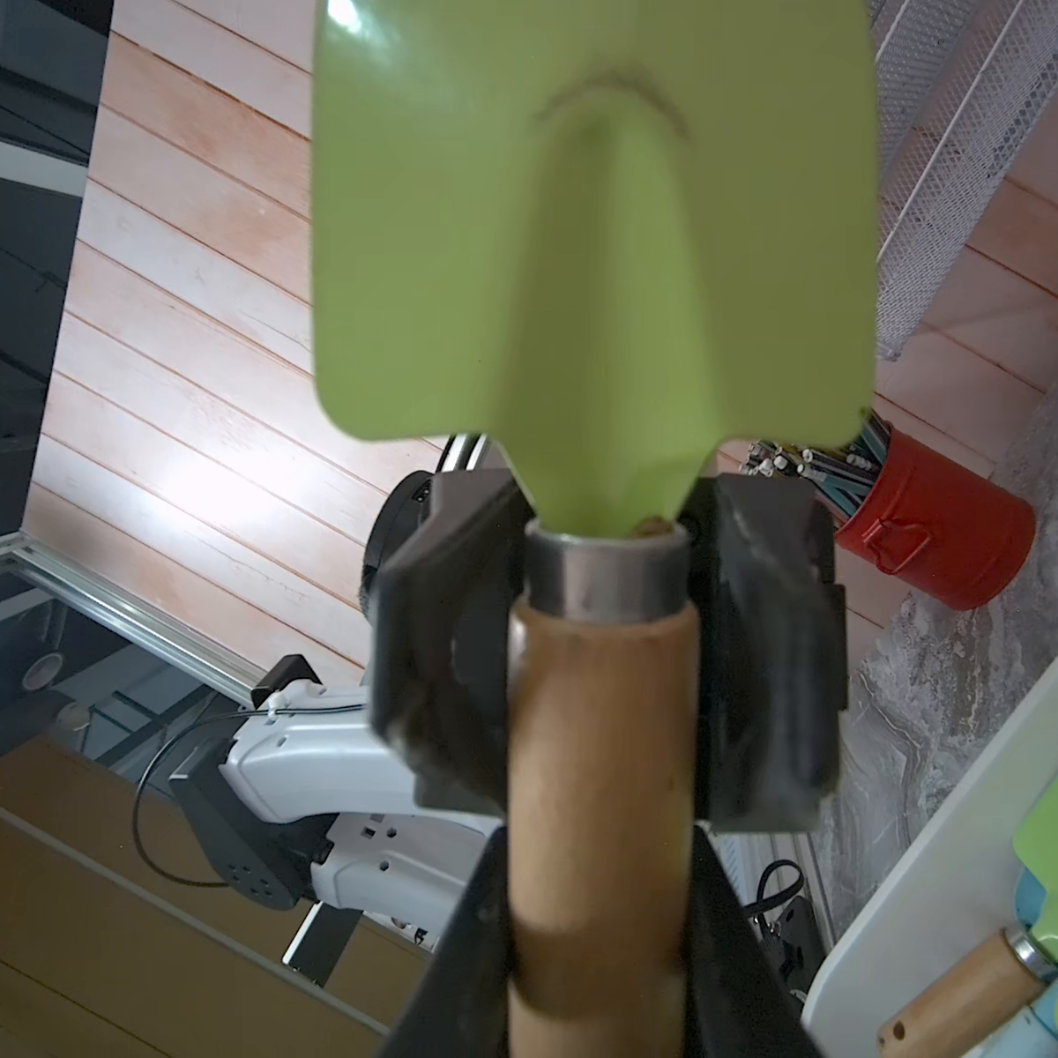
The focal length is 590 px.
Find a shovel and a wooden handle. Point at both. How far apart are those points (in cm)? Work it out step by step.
Shovel: pixel (599, 182), depth: about 5.6 cm
Wooden handle: pixel (599, 828), depth: about 6.6 cm
Offset in the image plane: about 6.2 cm
Depth offset = 6.6 - 5.6 = 1.0 cm
Straight-line distance = sqrt(offset in the image plane^2 + depth offset^2) = sqrt(6.2^2 + 1.0^2) = 6.3 cm
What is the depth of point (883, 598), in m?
0.546
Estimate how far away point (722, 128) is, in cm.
5.6
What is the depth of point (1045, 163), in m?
0.483
